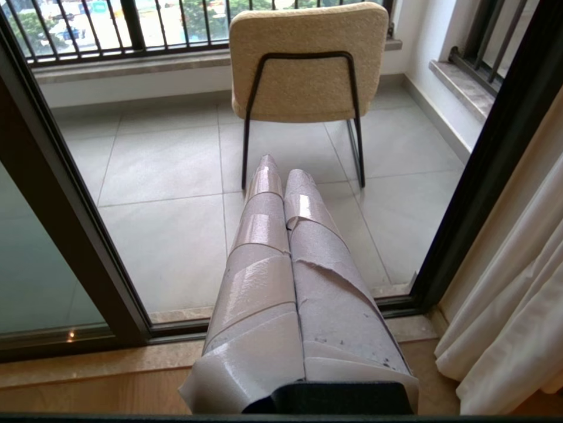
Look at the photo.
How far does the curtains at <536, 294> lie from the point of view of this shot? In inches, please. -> 29.9 in
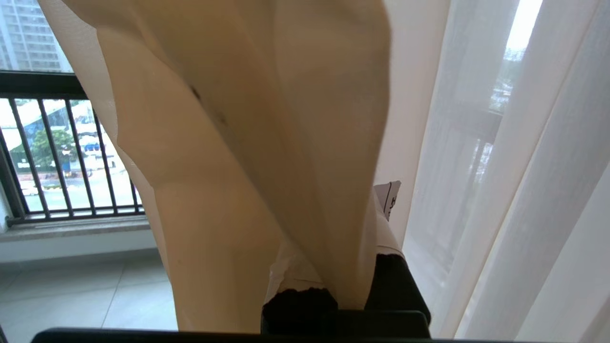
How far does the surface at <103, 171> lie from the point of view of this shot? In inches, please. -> 71.6 in
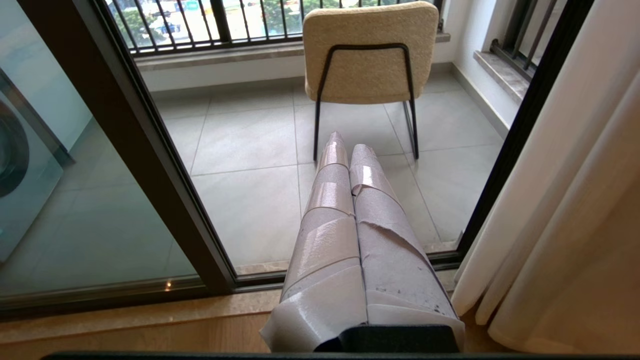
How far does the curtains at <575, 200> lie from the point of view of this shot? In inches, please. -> 26.0 in
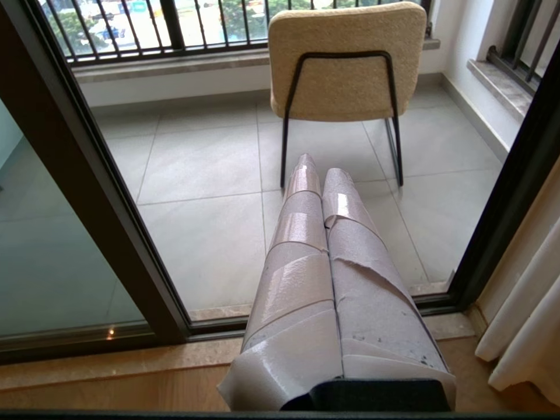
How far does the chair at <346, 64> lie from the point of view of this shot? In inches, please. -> 52.3 in
